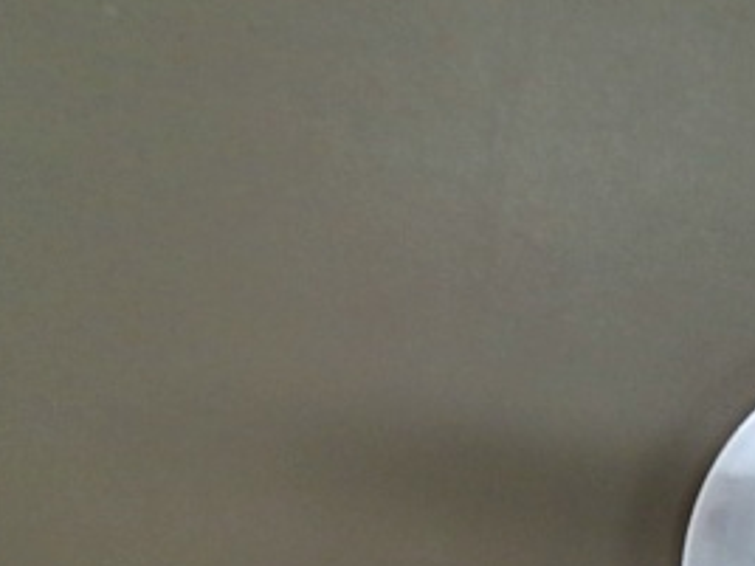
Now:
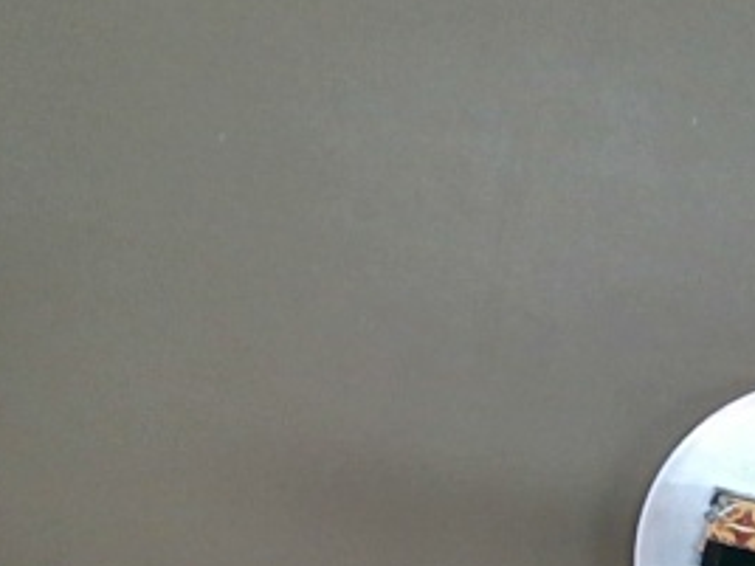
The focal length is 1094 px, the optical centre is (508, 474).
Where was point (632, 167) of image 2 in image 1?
[675, 35]
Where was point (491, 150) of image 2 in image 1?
[478, 16]
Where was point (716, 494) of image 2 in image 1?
out of view
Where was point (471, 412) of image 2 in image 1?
[456, 380]
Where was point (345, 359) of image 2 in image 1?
[284, 309]
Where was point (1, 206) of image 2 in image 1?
out of view
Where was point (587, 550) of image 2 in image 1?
out of view
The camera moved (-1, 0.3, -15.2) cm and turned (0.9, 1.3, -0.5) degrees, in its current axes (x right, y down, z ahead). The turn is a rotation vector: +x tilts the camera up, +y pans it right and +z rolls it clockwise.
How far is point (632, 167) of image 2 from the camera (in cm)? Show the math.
Same point in image 1: (675, 35)
Lens distortion: small
With the camera's turn undone = (675, 35) rotated by (-0.9, -1.3, 0.5) degrees = (652, 58)
Parallax in y = 58 - 167 = -109 px
Pixels from centre = 58 - 474 = -416 px
Depth = (focal length · move down - pixels from centre · move ahead) / parallax = (1094 · 0.3 - (-416) · (-15.2)) / (-109) = (328.2 - 6323.2) / (-109) = -5995 / (-109) = 55.0 cm
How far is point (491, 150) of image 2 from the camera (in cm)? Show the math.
Same point in image 1: (478, 16)
Lens distortion: small
With the camera's turn undone = (478, 16) rotated by (-0.9, -1.3, 0.5) degrees = (457, 35)
Parallax in y = 35 - 150 = -115 px
Pixels from centre = 35 - 474 = -439 px
Depth = (focal length · move down - pixels from centre · move ahead) / parallax = (1094 · 0.3 - (-439) · (-15.2)) / (-115) = (328.2 - 6672.8) / (-115) = -6344.6 / (-115) = 55.2 cm
